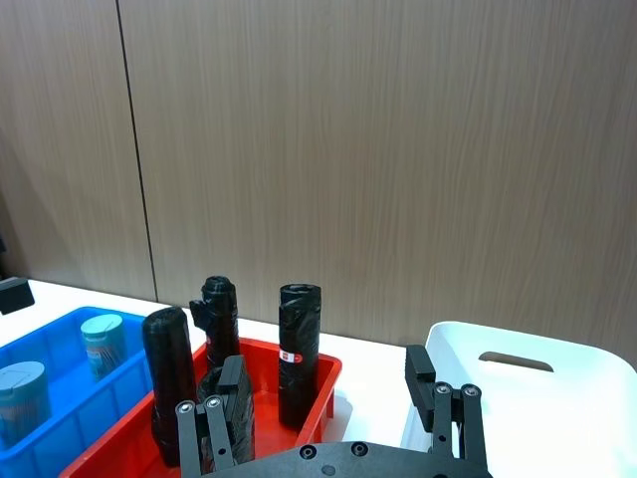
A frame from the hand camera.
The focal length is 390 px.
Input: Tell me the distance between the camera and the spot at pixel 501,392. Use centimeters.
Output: 46.0 cm
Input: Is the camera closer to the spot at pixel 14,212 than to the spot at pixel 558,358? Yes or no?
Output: no
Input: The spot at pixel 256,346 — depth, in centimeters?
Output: 49.0 cm
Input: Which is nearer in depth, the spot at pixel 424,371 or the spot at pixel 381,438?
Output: the spot at pixel 424,371
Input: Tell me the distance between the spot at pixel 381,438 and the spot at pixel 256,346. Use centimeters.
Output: 18.2 cm
